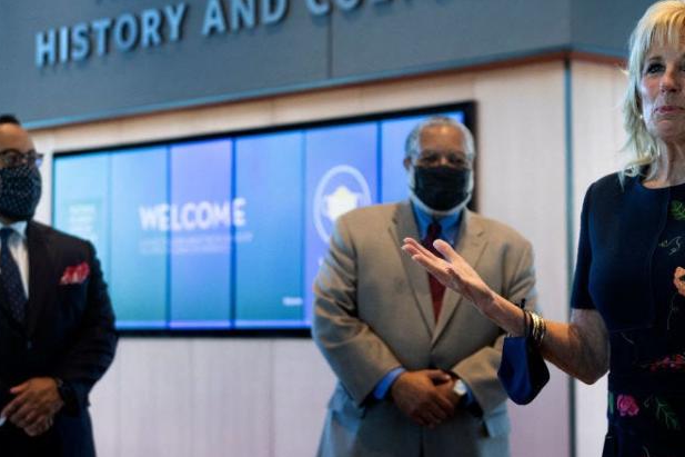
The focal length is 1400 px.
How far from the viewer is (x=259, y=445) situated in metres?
8.76

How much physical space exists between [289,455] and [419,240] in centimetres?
447

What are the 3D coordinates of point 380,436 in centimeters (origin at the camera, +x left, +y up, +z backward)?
(-11, -62, -419)

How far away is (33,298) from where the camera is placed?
4.19 metres

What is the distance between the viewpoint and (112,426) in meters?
9.70

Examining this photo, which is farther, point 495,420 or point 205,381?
point 205,381

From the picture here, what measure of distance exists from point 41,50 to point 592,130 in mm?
4362

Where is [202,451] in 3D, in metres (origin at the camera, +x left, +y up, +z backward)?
(0.90, -1.44, -9.11)

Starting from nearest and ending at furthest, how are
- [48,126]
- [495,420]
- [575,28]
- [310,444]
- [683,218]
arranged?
[683,218] → [495,420] → [575,28] → [310,444] → [48,126]

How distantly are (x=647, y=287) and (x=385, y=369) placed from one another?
1986 mm

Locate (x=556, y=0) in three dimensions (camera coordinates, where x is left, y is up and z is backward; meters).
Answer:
(-1.07, 1.13, -6.90)

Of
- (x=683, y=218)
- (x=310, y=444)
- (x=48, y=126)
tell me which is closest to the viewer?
(x=683, y=218)

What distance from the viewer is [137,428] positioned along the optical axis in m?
9.52

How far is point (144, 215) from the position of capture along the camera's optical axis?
949cm

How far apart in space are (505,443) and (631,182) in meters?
2.05

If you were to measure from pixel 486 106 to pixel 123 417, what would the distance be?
364 cm

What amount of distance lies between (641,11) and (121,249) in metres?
4.14

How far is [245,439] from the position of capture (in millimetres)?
8841

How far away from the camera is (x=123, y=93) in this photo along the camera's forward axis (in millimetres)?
9347

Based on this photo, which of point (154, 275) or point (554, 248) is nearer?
point (554, 248)

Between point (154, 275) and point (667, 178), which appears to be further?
point (154, 275)

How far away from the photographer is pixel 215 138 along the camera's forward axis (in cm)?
901

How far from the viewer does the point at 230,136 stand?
8.92 meters
